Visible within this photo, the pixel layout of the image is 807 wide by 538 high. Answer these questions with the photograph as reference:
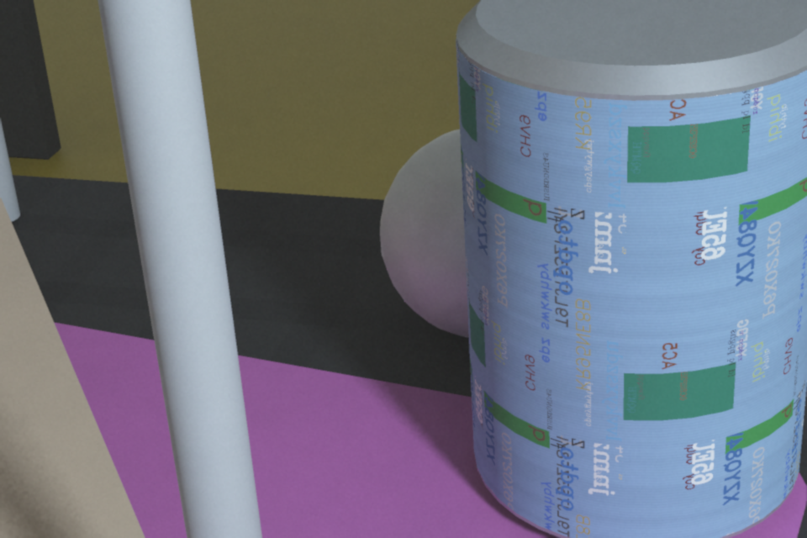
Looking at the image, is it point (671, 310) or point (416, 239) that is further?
point (416, 239)

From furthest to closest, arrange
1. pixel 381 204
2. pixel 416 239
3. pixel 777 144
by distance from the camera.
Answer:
pixel 381 204 → pixel 416 239 → pixel 777 144

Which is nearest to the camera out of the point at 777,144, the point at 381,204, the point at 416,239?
the point at 777,144

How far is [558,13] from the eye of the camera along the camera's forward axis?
0.924 ft

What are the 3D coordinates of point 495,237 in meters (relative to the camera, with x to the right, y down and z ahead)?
(0.018, -0.006, 0.284)

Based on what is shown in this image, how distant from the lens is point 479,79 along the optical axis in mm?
272

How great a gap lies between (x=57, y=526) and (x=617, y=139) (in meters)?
0.148

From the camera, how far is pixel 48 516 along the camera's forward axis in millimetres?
314

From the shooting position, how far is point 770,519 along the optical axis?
31.3 cm

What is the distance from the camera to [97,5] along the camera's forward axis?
110.88 inches

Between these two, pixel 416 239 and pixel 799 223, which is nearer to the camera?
pixel 799 223

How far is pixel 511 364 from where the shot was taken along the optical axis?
0.294 m

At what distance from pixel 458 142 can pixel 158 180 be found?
199mm

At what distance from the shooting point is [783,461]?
0.997 ft

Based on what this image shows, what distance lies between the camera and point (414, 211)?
0.362 meters

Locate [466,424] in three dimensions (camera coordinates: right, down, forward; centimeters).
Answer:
(1.6, 3.8, 35.2)

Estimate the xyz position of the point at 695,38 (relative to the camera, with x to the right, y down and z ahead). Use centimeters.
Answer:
(5.4, -4.3, 26.4)

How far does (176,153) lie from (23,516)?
0.167 meters

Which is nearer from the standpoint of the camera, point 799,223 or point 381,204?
point 799,223

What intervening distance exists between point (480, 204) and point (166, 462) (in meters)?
0.111

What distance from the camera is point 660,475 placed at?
290 millimetres

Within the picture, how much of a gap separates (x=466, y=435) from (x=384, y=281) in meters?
0.085

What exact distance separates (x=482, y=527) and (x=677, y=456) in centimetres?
5.1
